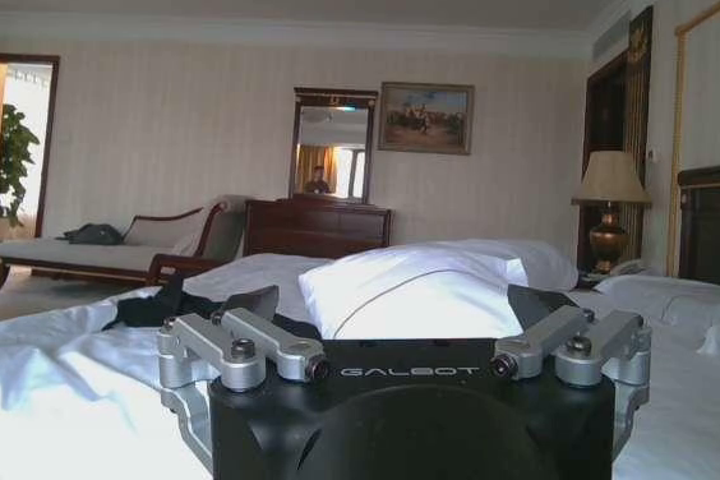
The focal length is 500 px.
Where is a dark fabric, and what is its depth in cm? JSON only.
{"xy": [91, 234], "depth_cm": 408.4}
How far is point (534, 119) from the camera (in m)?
4.095
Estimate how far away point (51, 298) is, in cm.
364.4
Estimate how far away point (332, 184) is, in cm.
420.1
